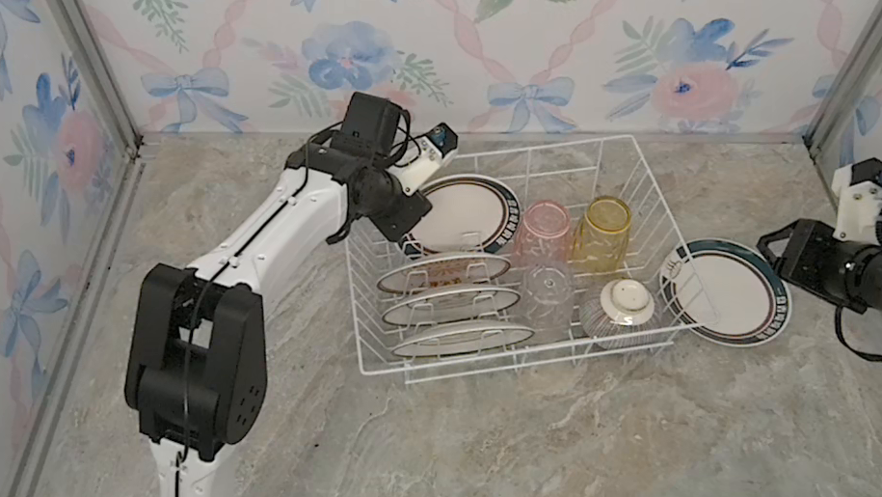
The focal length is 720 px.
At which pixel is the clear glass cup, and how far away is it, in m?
(390, 417), 0.921 m
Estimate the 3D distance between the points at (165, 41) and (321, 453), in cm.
66.8
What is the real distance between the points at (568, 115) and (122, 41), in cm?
73.2
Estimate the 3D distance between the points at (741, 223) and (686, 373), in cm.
29.4
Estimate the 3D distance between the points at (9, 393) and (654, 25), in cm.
104.1
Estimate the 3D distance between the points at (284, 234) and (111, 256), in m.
0.619
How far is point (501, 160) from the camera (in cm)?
119.5
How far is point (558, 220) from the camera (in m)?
0.981
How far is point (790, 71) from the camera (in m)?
1.162
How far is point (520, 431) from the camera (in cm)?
91.2
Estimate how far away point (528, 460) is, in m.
0.886
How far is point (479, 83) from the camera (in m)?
1.188
